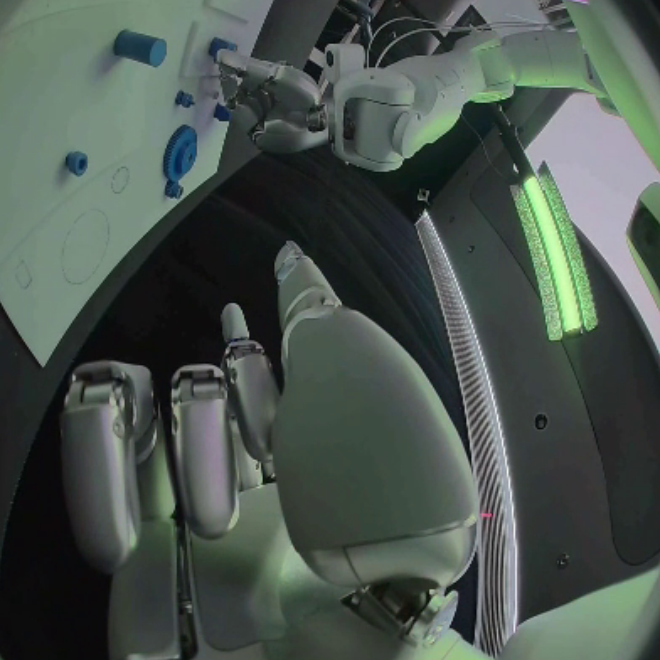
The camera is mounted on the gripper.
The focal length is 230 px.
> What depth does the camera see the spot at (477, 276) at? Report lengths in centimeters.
Roughly 184.3 centimeters from the viewpoint.
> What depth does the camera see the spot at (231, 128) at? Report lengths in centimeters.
Roughly 33.9 centimeters from the viewpoint.
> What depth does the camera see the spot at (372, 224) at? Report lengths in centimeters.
Roughly 182.3 centimeters from the viewpoint.
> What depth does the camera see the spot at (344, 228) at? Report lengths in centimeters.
Roughly 138.8 centimeters from the viewpoint.
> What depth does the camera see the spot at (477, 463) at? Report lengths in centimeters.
Roughly 114.0 centimeters from the viewpoint.
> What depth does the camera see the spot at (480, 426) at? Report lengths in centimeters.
Roughly 124.4 centimeters from the viewpoint.
